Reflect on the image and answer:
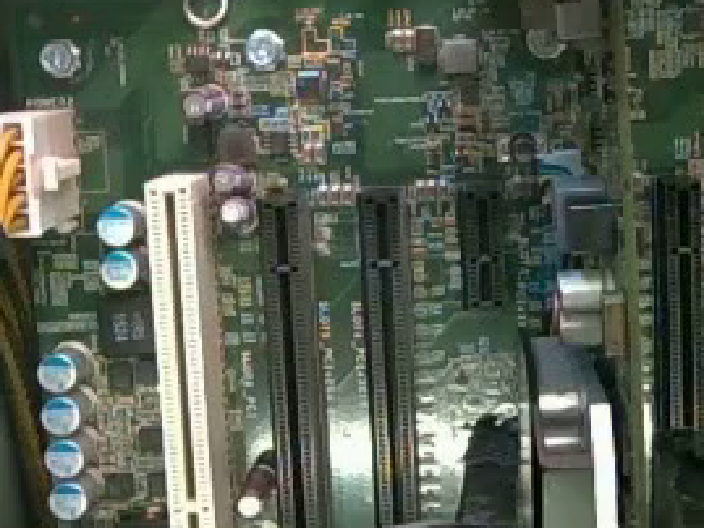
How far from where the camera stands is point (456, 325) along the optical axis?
22.3 centimetres

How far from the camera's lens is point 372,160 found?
21.8 cm

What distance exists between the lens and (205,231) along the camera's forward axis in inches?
8.63

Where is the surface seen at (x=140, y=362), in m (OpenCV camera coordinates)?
(-0.043, 0.020, 0.232)

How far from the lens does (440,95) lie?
0.214 meters

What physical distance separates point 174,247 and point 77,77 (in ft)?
0.136

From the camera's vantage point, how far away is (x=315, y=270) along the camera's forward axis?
0.224 metres

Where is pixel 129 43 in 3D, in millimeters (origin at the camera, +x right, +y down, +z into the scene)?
(-45, -46, 220)

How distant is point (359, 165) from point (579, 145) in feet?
0.152

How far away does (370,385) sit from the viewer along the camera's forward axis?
228mm

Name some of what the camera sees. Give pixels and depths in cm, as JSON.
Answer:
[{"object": "gpu", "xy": [577, 526], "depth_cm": 14.8}]

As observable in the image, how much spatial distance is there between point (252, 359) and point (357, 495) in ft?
0.122

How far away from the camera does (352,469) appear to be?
0.760 ft

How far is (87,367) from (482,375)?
83 millimetres

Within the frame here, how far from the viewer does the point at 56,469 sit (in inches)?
9.17
